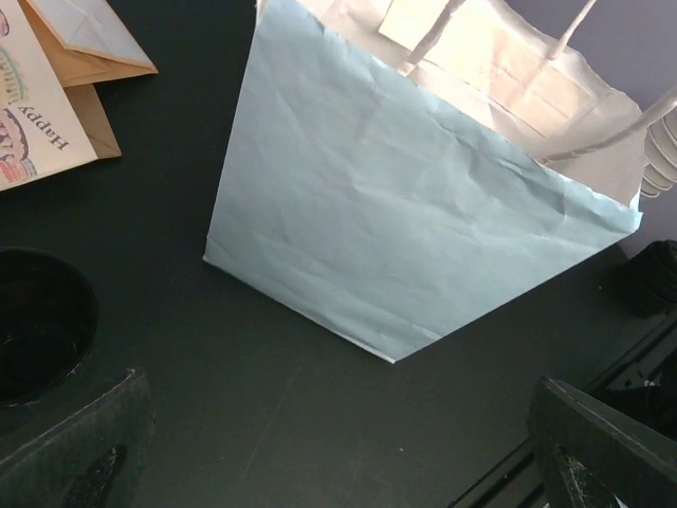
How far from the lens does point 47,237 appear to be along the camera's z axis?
33.6 centimetres

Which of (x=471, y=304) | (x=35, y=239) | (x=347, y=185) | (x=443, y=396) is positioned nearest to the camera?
(x=347, y=185)

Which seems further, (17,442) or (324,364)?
(324,364)

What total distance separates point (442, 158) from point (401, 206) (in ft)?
0.136

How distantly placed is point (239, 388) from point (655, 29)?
2.531 feet

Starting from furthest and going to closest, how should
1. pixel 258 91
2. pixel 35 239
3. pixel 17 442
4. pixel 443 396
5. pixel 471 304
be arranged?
pixel 443 396, pixel 35 239, pixel 471 304, pixel 258 91, pixel 17 442

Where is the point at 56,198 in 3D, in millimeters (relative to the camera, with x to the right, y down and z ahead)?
(-243, -50, 351)

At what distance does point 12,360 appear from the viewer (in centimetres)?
28.7

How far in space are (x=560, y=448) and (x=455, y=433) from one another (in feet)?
1.214

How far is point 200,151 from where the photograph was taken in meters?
0.429

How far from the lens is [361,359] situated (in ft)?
1.338

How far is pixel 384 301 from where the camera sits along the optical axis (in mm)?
322

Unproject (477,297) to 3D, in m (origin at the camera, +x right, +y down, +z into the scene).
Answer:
(0.093, 0.028, 0.279)

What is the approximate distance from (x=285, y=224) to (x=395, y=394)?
21.6 cm

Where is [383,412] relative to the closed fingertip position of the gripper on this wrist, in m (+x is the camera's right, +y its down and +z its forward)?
(0.041, 0.115, 0.299)

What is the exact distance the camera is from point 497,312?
0.508m

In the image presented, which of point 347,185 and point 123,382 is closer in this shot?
point 123,382

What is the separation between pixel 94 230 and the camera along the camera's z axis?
0.354 metres

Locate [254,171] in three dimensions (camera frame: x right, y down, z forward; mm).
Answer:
(-54, -53, 261)

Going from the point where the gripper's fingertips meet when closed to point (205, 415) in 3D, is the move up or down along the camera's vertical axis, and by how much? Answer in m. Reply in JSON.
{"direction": "down", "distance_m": 0.094}

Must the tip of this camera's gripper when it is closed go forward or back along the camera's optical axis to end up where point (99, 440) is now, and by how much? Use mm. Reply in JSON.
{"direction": "back", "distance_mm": 20}

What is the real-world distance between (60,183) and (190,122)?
142 mm

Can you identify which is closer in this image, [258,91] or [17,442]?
[17,442]

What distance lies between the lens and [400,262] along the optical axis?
0.277 meters

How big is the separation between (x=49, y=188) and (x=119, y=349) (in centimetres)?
15.4

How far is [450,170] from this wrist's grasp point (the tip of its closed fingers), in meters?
0.148

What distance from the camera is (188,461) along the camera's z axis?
0.314m
